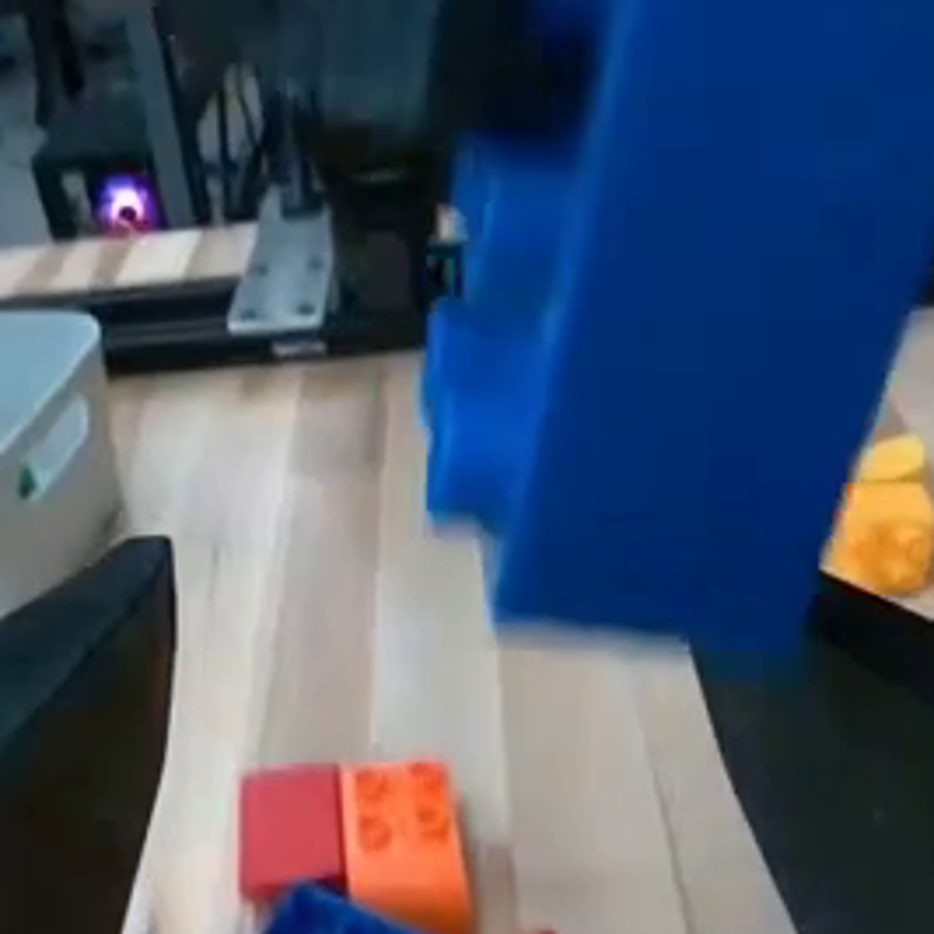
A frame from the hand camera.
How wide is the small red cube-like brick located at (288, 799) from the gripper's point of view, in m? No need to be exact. That'd be about 0.03 m.
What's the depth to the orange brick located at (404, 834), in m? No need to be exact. The camera is 0.31 m from the orange brick located at (404, 834).
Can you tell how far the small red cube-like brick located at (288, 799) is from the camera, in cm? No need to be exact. It's about 33 cm away.
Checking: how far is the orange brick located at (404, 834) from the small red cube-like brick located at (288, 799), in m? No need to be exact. I get 0.04 m.
